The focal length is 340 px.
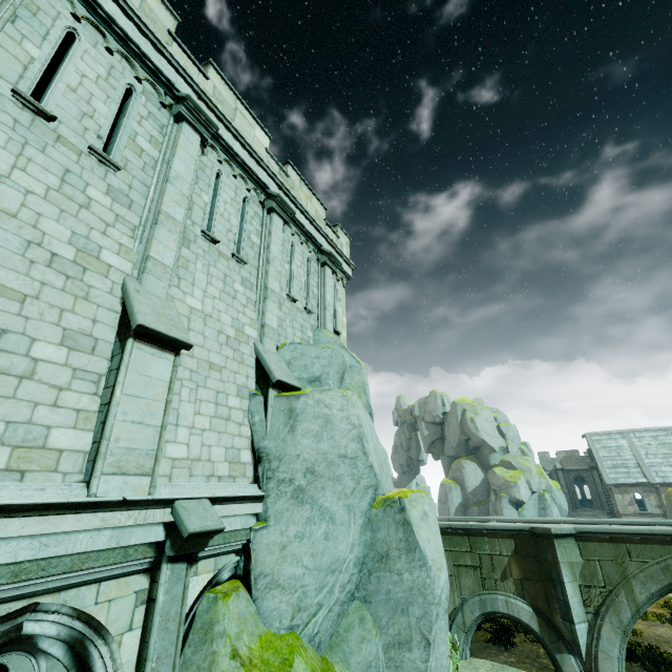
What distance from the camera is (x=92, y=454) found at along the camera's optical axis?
4.39 metres

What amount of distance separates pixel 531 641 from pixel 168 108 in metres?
23.6

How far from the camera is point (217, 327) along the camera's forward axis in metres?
7.29

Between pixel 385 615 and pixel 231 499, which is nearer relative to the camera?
pixel 231 499

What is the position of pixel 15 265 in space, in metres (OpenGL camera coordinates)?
(-4.16, 0.92, -4.36)

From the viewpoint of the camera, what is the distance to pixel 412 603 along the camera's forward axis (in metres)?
6.45

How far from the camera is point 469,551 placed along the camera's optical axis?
14.8m

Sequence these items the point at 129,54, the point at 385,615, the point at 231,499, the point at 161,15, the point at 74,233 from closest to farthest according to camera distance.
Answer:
the point at 74,233 → the point at 231,499 → the point at 385,615 → the point at 129,54 → the point at 161,15

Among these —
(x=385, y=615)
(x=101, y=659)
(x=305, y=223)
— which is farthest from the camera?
(x=305, y=223)

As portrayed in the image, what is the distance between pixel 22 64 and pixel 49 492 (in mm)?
6304

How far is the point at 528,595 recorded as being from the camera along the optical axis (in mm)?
13359

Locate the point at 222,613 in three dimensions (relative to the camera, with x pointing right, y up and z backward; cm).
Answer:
(-179, -437, -528)

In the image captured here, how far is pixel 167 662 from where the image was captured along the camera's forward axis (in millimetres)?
4523

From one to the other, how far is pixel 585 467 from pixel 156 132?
54099mm

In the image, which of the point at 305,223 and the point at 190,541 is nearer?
the point at 190,541

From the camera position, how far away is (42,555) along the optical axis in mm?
3688

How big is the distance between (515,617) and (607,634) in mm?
2937

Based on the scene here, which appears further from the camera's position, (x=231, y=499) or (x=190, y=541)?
(x=231, y=499)

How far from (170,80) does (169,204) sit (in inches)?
127

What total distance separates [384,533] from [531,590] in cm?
1097

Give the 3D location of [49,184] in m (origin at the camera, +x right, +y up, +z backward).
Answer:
(-4.30, 2.28, -5.05)

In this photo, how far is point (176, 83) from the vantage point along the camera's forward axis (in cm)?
771

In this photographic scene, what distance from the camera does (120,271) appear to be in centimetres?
563
